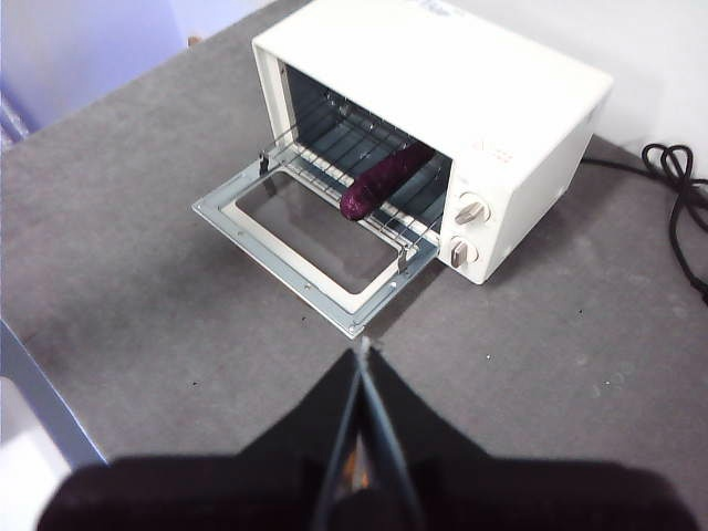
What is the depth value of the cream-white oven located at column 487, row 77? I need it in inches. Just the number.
21.0
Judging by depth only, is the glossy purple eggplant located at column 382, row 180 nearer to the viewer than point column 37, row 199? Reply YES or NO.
YES
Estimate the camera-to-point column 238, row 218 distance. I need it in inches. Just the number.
25.4
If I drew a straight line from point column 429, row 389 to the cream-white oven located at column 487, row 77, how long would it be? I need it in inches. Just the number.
13.7
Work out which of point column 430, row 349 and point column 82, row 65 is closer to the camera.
point column 430, row 349
